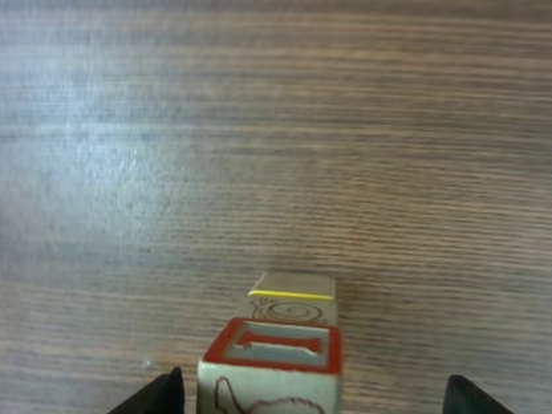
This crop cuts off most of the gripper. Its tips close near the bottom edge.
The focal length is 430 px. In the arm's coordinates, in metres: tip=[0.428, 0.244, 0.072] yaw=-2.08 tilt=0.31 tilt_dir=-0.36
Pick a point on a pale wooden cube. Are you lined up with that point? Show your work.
Pale wooden cube: at (268, 393)
Spot straight below the gripper: (312, 395)
Offset right in the picture: about -0.010 m
Offset up in the picture: about 0.003 m
Picture right, in the arm's axes = (cos(yaw), sin(yaw)) = (cos(-2.08), sin(-2.08)) = (-0.487, -0.873)
Picture up, in the arm's axes = (-sin(yaw), cos(yaw)) = (0.873, -0.487)
Move = offset right * picture right + offset up * picture up = -0.010 * (-0.487, -0.873) + 0.003 * (0.873, -0.487) = (0.007, 0.007) m
New position = tip + move = (0.428, 0.244) + (0.007, 0.007) = (0.435, 0.251) m
Distance to move = sqrt(0.007^2 + 0.007^2) = 0.010 m
Lined up (within 0.02 m)? 0.010 < 0.02, so yes
